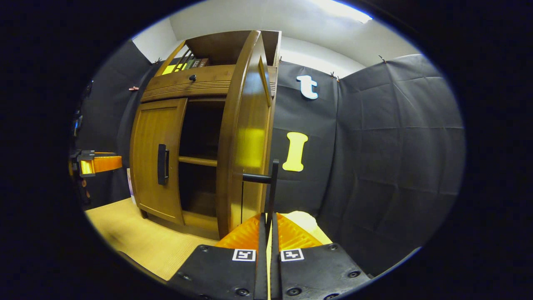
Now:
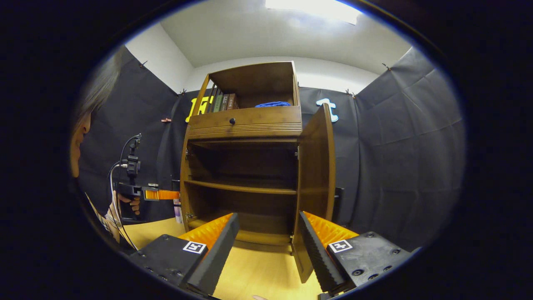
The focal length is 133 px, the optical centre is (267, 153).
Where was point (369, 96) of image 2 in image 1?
[355, 82]
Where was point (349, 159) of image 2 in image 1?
[323, 141]
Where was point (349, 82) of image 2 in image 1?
[336, 66]
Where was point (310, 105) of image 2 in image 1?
[289, 78]
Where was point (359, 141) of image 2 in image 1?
[337, 122]
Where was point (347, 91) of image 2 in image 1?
[332, 73]
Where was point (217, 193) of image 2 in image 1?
hidden
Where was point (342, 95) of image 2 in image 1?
[326, 76]
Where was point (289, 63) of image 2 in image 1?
[275, 33]
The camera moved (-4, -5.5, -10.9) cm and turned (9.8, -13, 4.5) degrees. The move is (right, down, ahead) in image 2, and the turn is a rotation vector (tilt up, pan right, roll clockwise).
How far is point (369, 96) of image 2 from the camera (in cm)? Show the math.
Same point in image 1: (355, 82)
Lens distortion: too large to triangulate
Depth ≈ 84.7 cm
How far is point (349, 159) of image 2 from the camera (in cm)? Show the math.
Same point in image 1: (323, 141)
Lens distortion: too large to triangulate
Depth ≈ 100.3 cm
